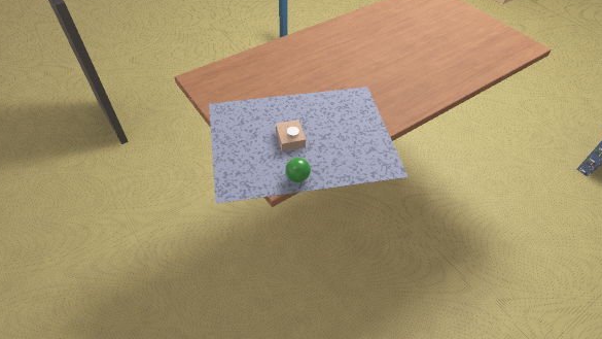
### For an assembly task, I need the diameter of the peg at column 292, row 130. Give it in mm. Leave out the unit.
34

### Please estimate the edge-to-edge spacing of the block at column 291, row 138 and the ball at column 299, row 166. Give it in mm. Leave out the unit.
69

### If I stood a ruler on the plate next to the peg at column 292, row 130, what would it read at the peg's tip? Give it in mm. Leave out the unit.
13

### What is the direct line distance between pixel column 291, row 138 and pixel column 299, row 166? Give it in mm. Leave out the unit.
133

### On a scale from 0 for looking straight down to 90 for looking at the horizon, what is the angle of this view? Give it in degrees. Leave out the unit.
39

